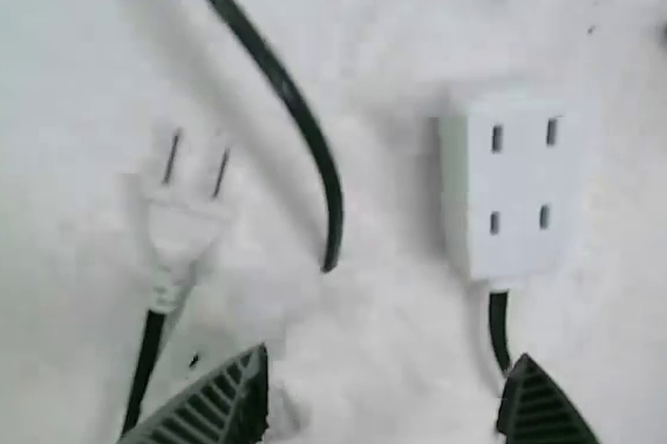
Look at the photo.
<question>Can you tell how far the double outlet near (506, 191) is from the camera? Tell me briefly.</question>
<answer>Around 126 mm.</answer>
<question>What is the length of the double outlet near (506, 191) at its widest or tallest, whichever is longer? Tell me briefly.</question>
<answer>I'd guess 47 mm.</answer>
